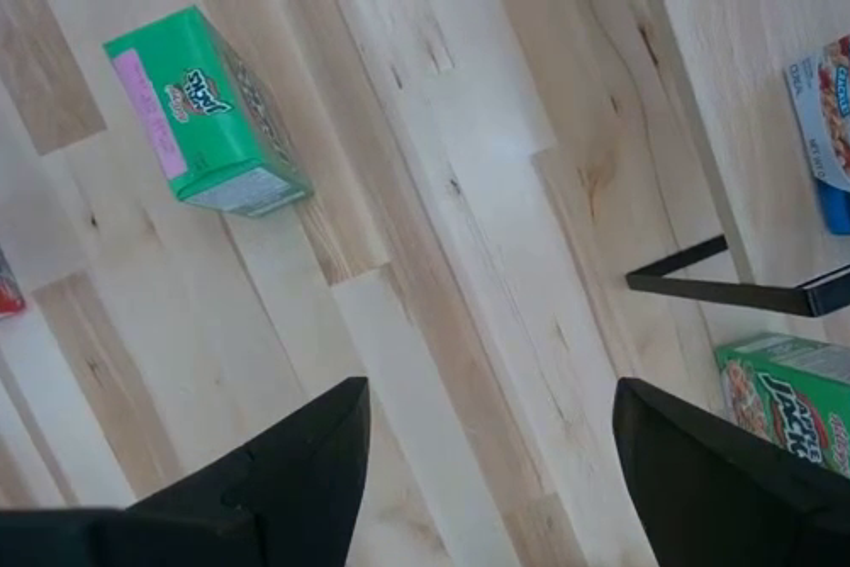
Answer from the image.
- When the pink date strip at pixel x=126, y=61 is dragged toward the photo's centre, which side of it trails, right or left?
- left
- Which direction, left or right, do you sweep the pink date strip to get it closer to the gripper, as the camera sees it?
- right
